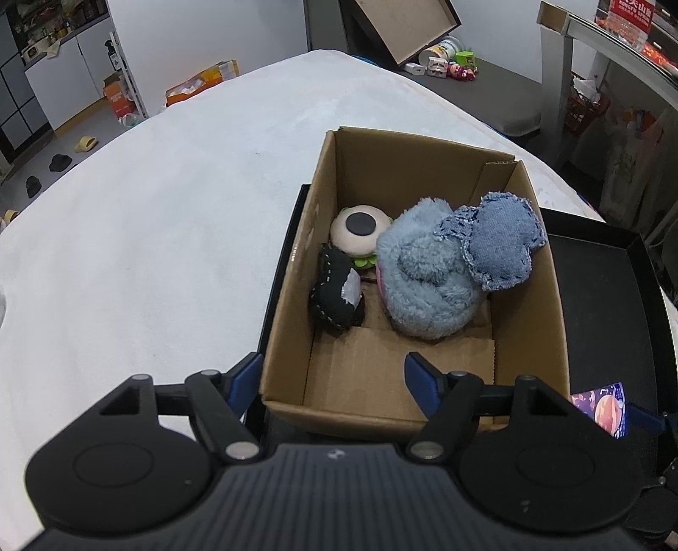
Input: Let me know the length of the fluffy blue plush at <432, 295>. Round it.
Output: My estimate is 9 centimeters.
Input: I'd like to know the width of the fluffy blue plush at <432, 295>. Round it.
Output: Close to 6 centimeters.
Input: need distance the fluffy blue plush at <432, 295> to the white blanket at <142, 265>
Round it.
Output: approx 29 centimeters
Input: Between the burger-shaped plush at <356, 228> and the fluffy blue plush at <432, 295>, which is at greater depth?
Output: The burger-shaped plush is deeper.
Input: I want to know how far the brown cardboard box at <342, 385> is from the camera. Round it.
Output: Looks like 21 centimeters.
